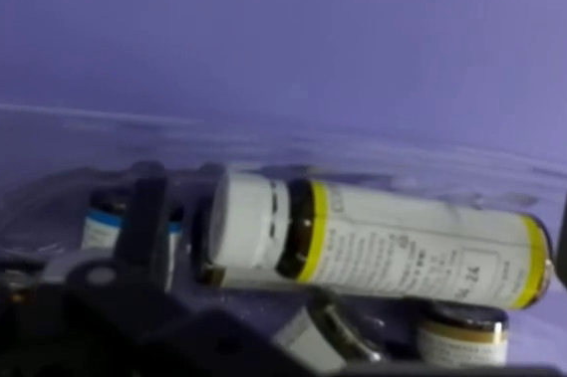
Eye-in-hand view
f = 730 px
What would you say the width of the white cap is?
17 mm

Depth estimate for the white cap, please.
163 mm

